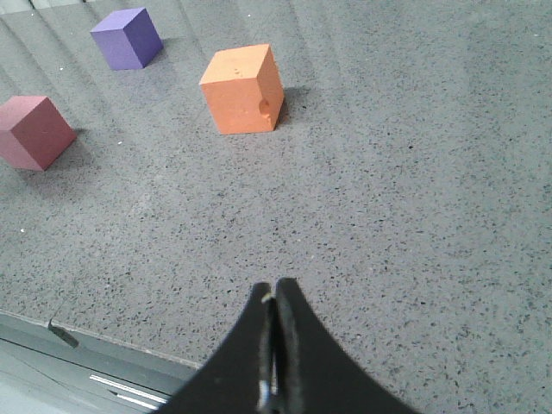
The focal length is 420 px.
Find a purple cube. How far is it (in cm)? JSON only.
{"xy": [127, 39], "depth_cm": 57.3}
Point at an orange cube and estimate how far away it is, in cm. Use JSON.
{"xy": [240, 84], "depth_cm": 39.1}
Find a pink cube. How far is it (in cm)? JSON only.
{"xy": [35, 133], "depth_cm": 46.7}
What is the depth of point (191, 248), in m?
0.344
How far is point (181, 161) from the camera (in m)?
0.428
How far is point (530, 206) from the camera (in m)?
0.290
